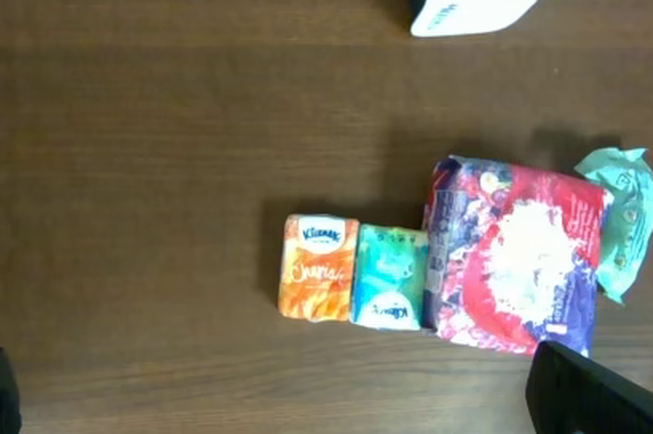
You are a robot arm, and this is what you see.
**Question:** is the green packet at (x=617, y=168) too far away for the fingertips if they can only reach 60 cm?
**Answer:** no

**Question:** Which side of the image would the green packet move toward on its way to the orange box at (x=318, y=254), the left or the right?
**Answer:** left

**Question:** If the robot picked up the green packet and carried it over to the orange box at (x=318, y=254), would it move up or down in the image?
**Answer:** down

**Question:** Is 10 cm of forward travel enough to carry the fingertips beyond the point where they line up with the orange box at (x=318, y=254)?
**Answer:** no

